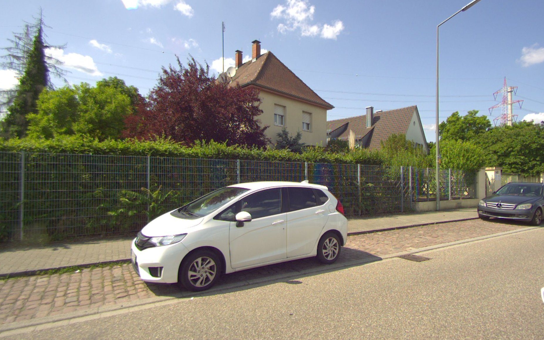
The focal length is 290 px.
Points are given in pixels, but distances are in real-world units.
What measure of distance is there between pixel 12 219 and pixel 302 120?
61.2 ft

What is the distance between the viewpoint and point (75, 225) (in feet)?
22.9

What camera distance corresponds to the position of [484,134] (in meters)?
25.1

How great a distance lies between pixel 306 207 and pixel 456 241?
453 centimetres

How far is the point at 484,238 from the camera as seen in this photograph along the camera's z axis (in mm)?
7507

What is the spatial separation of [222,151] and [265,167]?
1.58 m

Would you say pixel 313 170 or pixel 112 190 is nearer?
pixel 112 190

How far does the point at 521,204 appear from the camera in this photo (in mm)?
9955

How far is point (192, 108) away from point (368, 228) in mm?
8181

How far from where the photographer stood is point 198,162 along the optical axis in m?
8.72

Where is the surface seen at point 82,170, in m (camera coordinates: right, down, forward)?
(-4.57, 0.01, 7.02)

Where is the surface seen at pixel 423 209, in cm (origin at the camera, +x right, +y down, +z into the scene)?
(669, 167, 1269)

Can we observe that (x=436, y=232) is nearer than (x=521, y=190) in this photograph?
Yes

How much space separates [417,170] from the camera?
1333 cm

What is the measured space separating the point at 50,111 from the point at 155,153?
15.0 metres

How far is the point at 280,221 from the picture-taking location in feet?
16.1

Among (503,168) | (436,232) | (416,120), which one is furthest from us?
(416,120)

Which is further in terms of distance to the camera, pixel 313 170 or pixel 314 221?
pixel 313 170

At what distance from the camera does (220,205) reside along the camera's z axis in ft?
14.6

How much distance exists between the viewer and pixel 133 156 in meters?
7.91

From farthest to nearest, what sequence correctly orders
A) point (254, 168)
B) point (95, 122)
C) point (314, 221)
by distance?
point (95, 122)
point (254, 168)
point (314, 221)

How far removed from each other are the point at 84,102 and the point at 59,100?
5.14ft

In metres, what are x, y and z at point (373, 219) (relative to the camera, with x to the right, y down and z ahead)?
(3.44, 1.61, 9.78)
